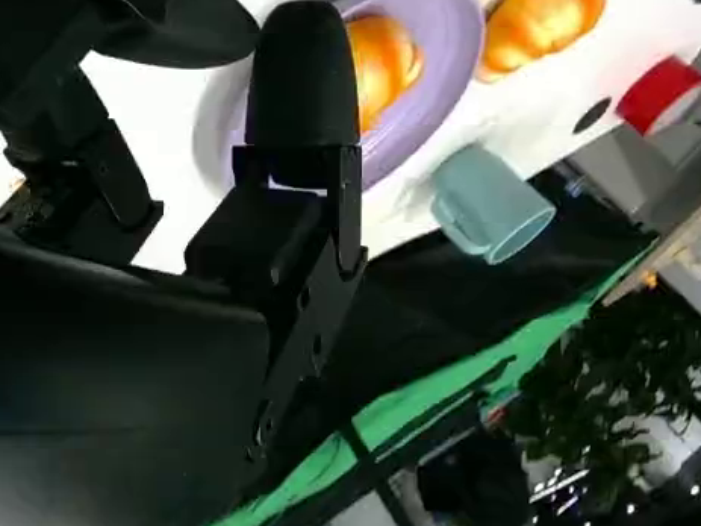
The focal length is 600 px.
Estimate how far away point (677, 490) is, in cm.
368.1
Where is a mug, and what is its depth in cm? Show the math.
Position in the image: (492, 212)
Edges: (439, 167), (526, 245)
Size in the image = √((526 − 439)² + (245 − 167)²) = 117 px
True size ≈ 11.2 cm
Depth = focal length × true size / size in the image = 600 × 11.2 / 117 = 57.4 cm
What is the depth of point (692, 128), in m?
1.92
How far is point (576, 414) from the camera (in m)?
3.29
